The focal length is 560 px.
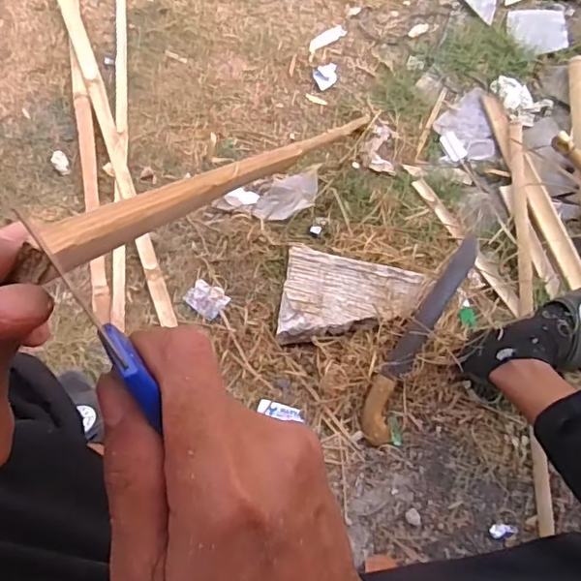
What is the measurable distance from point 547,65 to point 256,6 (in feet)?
1.861

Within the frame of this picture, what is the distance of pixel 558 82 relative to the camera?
1.028 meters

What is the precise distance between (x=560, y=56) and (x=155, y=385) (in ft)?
3.717

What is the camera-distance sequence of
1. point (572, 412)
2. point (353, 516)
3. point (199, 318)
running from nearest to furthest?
point (572, 412) < point (353, 516) < point (199, 318)

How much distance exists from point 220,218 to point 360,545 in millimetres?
535

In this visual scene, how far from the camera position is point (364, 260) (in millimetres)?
848

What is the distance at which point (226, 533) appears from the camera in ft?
0.476

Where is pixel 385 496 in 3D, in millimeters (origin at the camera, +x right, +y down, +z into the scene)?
(131, 283, 764)

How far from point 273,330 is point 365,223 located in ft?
0.751

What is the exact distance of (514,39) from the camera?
1033 millimetres

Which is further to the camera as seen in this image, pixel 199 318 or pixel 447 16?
pixel 447 16

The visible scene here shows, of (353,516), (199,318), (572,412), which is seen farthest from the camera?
(199,318)

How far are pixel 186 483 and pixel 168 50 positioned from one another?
40.87 inches

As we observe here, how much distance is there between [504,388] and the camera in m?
0.696

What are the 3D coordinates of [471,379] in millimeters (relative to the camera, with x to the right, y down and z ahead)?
(267, 131, 821)

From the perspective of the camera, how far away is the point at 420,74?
3.367 ft

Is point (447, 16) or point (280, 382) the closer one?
point (280, 382)

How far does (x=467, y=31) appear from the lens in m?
1.052

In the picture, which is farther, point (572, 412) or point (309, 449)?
point (572, 412)

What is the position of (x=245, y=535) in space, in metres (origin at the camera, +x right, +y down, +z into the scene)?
(-0.012, 0.065, 0.148)

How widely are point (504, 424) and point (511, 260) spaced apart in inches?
10.15

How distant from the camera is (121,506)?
156 millimetres

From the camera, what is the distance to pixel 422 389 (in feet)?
2.679
